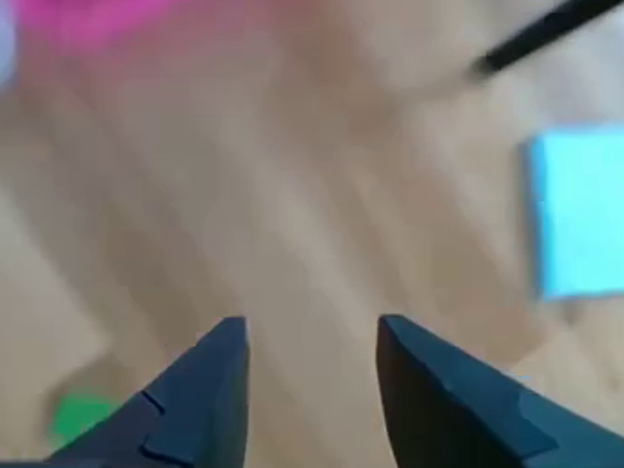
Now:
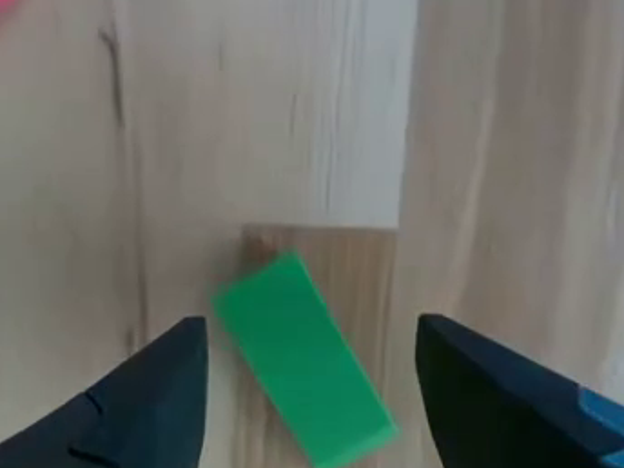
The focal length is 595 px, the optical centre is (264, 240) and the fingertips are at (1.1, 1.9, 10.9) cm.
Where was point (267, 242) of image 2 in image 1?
[58, 387]
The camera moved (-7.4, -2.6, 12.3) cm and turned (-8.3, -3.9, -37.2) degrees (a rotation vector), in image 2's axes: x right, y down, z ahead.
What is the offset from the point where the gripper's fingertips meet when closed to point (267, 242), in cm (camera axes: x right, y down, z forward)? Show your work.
Same point in image 1: (58, 387)
Lens distortion: small
Without the rotation = (58, 387) rotated by (8.3, 3.9, 37.2) degrees = (83, 166)
Parallax in x = 83 - 267 = -184 px
Pixels from centre = 83 - 264 = -181 px
Depth = (focal length * move right - pixels from centre * move ahead) / parallax = (595 * (-7.4) - (-181) * 12.3) / (-184) = (-4403 - (-2226.3)) / (-184) = -2176.7 / (-184) = 11.8 cm
Right of the camera = (x - centre x) * depth / focal length = (267 - 264) * 11.8 / 595 = 0.1 cm
Down from the camera = (y - centre y) * depth / focal length = (242 - 240) * 11.8 / 595 = 0.0 cm
Offset = (right, down, depth) - fingertips = (0.1, 0.0, 11.8) - (1.1, 1.9, 10.9) = (-1.0, -1.9, 0.9) cm
Between the fingers? maybe
